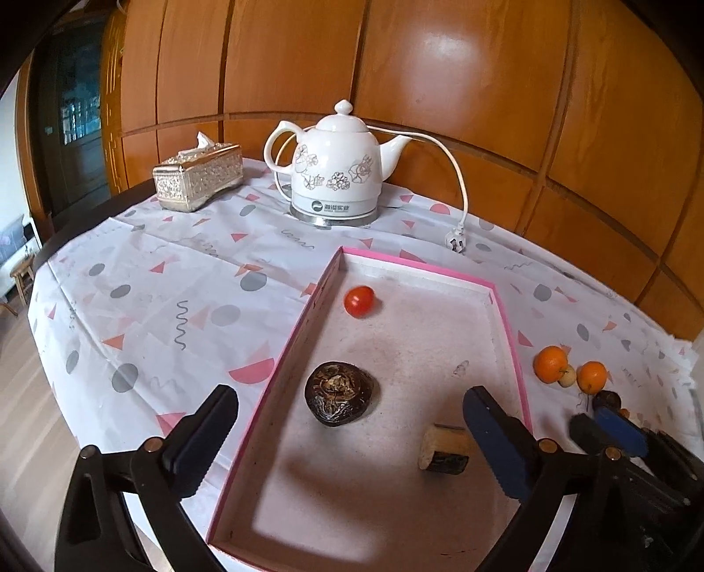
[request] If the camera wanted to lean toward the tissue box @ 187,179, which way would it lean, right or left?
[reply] left
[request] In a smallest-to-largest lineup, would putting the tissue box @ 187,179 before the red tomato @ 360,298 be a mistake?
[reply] yes
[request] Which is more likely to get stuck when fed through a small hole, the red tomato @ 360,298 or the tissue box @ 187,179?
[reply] the tissue box
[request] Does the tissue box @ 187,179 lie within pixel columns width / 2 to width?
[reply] no
